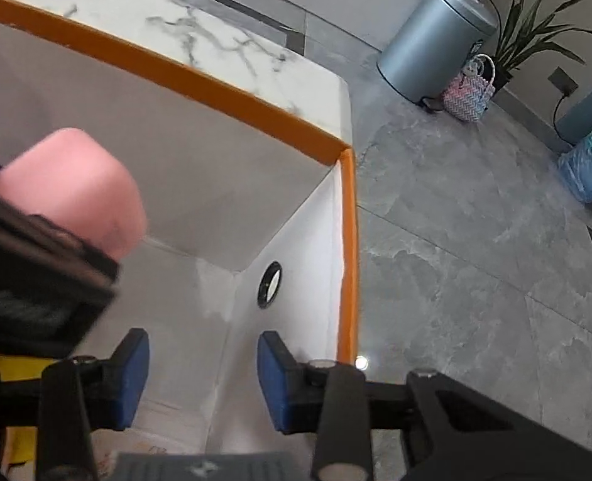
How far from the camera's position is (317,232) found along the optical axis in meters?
0.197

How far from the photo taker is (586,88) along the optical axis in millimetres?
1905

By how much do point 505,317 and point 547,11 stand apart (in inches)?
51.02

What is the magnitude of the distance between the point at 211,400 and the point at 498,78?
1796 millimetres

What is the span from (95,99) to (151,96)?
2.6cm

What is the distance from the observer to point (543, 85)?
194.6cm

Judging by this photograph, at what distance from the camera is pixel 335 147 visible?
197 millimetres

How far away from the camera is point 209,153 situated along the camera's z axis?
0.203 m

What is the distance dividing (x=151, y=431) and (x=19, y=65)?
177mm

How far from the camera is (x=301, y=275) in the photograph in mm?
197

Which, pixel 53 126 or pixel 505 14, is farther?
pixel 505 14

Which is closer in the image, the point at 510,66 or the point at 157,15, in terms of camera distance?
the point at 157,15

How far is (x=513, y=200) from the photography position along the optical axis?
1.549 meters

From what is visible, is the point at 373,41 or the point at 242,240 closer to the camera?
the point at 242,240

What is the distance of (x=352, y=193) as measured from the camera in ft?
0.606

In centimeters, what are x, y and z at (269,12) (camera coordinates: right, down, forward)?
(-6.3, -72.5, 138.8)

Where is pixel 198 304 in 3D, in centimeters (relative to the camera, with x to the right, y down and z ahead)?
(-5.2, 3.5, 24.8)

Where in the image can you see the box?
[13, 366]
